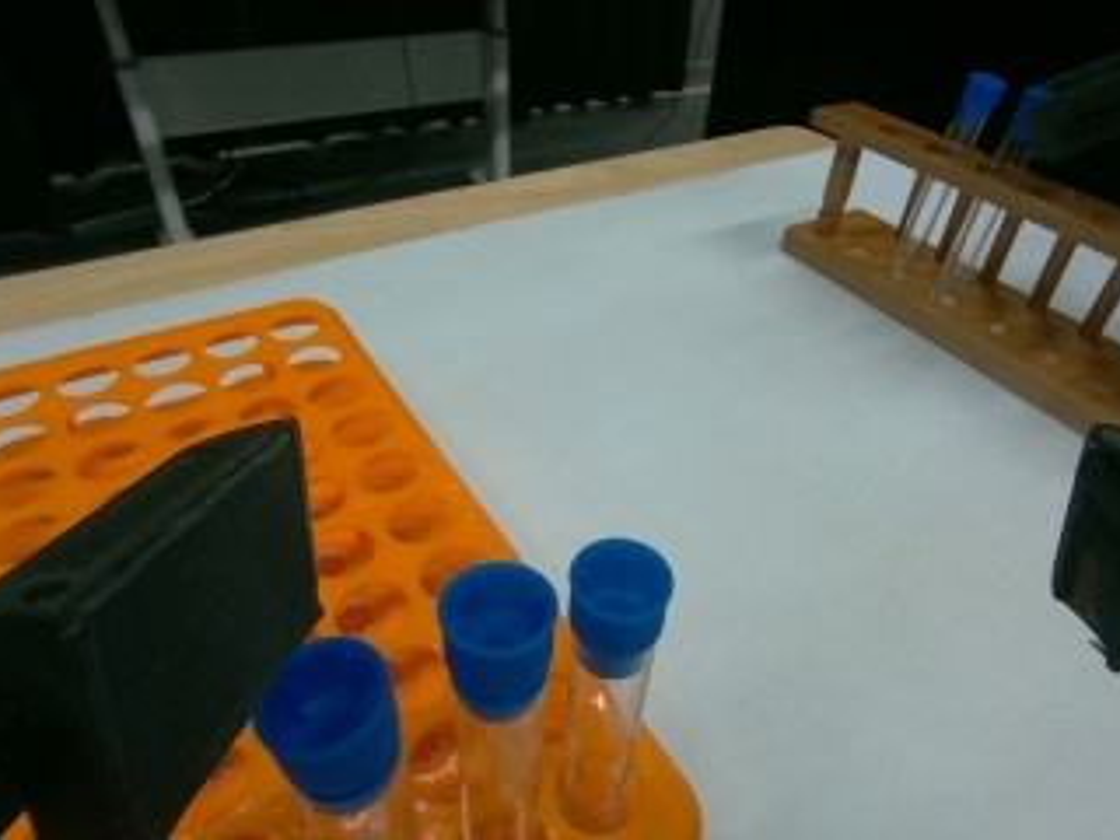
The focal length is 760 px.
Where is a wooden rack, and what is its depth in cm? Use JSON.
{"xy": [1090, 379], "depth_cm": 35.7}
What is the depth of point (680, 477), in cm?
30.5
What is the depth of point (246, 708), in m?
0.074
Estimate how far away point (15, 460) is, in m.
0.220
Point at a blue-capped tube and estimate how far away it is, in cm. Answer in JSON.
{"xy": [985, 85], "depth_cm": 34.5}
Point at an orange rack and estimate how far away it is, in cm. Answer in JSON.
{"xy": [64, 425], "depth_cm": 23.3}
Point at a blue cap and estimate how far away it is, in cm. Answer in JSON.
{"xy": [327, 722], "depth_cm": 9.3}
